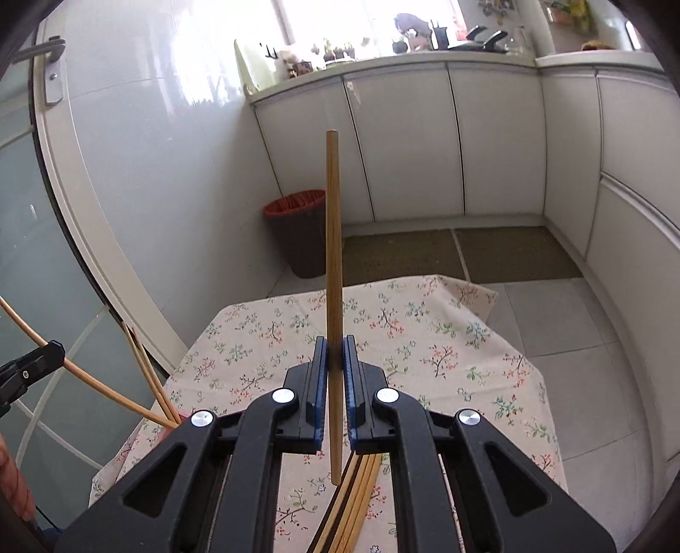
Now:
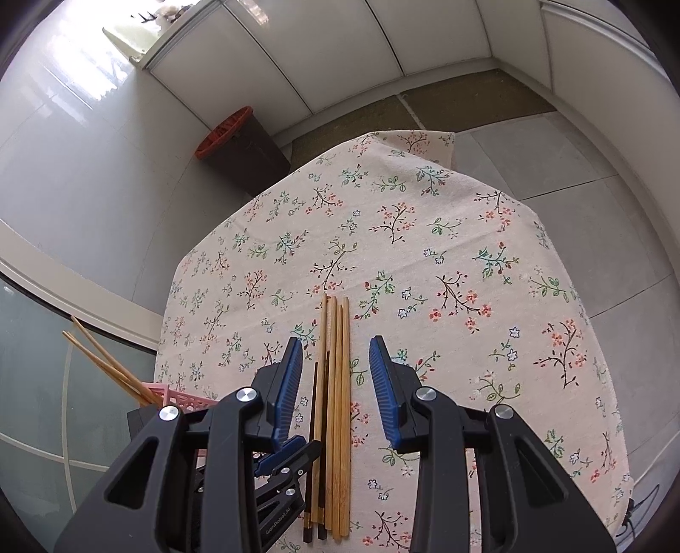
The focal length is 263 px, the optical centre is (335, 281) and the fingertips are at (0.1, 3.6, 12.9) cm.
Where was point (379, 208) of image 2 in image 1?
[431, 345]
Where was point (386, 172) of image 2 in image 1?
[443, 317]
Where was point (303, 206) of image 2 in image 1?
[369, 319]
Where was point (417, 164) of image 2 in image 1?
[469, 319]
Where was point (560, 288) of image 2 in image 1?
[546, 432]
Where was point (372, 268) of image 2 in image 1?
[416, 391]
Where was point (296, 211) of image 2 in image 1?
[361, 321]
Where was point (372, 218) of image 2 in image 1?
[424, 351]
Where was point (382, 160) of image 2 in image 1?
[443, 306]
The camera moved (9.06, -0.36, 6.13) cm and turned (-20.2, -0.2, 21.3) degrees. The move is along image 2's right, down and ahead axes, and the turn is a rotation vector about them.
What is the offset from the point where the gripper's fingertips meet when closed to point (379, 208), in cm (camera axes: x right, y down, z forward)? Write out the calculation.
Same point in image 1: (431, 345)
Lens distortion: too large to triangulate
Depth by eye ~ 29.5 cm
Right of the camera ~ 5.1 cm
Down from the camera ~ -8.5 cm
From the fingertips = (right, down, depth) - fingertips = (5.1, -8.5, 29.5) - (0.1, 3.6, 12.9) = (5.0, -12.1, 16.6) cm
Is that point where the fingertips would close? no
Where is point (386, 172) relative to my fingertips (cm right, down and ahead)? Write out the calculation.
Same point in image 1: (443, 317)
Lens distortion: too large to triangulate
Depth by eye ~ 30.4 cm
Right of the camera ~ 6.3 cm
Down from the camera ~ -13.7 cm
From the fingertips = (right, down, depth) - fingertips = (6.3, -13.7, 30.4) - (0.1, 3.6, 12.9) = (6.2, -17.3, 17.5) cm
Is that point where the fingertips would close? no
